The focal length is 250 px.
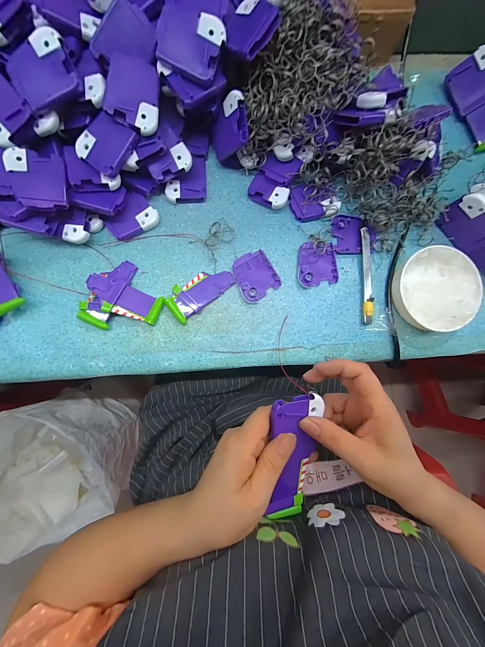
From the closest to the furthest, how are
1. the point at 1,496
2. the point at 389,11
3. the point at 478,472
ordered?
the point at 389,11 → the point at 1,496 → the point at 478,472

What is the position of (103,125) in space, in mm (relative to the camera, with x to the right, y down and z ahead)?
(-152, -216, 271)

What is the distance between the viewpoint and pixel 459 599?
0.584 feet

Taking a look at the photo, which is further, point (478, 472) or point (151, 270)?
point (478, 472)

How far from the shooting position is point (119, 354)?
312 mm

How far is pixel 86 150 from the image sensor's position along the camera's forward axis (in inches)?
10.85

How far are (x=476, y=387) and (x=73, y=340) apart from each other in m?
1.371

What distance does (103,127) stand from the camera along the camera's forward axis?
0.888 feet

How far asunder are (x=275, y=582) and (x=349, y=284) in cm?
30.9

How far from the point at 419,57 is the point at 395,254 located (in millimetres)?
311

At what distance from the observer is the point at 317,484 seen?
0.896 feet

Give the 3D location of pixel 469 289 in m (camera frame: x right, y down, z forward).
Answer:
(0.287, -0.043, 0.315)

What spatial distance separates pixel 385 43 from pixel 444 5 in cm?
143.4

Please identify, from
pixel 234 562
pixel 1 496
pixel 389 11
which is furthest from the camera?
pixel 1 496

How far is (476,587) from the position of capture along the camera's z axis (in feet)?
0.594

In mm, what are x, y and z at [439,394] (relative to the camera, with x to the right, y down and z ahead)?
(696, 251, 878)

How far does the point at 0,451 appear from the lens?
59.6cm

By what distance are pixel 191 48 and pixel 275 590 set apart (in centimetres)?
47.6

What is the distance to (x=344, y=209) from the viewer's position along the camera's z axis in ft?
1.124

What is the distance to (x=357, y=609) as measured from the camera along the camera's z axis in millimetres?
159

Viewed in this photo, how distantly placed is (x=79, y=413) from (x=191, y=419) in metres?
0.422

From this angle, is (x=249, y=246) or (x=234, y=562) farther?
(x=249, y=246)

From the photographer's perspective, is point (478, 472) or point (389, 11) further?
point (478, 472)
